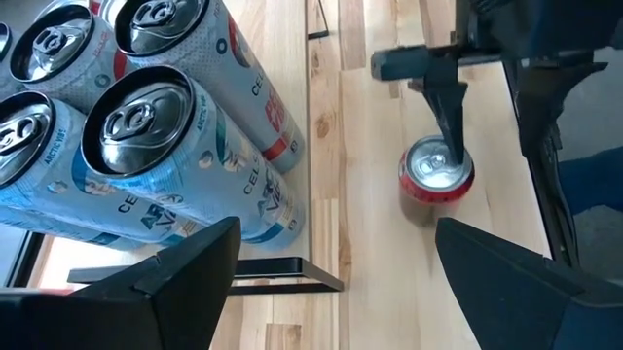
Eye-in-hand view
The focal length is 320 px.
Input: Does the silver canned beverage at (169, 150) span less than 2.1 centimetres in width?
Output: no
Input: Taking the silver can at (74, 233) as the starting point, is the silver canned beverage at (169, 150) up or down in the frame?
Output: up
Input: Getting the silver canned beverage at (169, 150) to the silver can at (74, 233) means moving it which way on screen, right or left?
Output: left
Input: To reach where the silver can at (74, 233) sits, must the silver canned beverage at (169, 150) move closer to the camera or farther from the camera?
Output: farther
